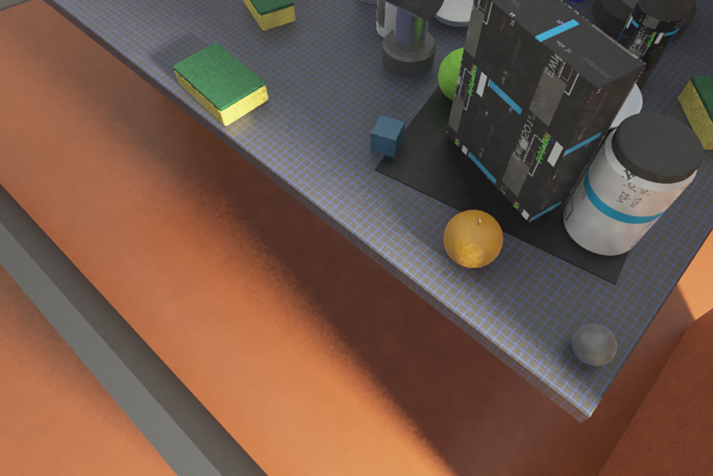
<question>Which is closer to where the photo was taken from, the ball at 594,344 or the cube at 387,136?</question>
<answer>ball</answer>
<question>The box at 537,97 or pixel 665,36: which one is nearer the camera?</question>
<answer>box at 537,97</answer>
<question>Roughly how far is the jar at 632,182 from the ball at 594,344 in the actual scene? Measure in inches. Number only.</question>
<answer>6.2</answer>
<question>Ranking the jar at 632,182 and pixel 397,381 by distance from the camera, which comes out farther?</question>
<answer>pixel 397,381</answer>
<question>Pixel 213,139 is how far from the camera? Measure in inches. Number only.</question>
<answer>65.8</answer>
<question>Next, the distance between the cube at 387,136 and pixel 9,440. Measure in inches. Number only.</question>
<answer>46.1</answer>
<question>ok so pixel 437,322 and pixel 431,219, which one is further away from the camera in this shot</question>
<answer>pixel 437,322</answer>
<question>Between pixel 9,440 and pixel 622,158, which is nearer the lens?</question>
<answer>pixel 622,158</answer>
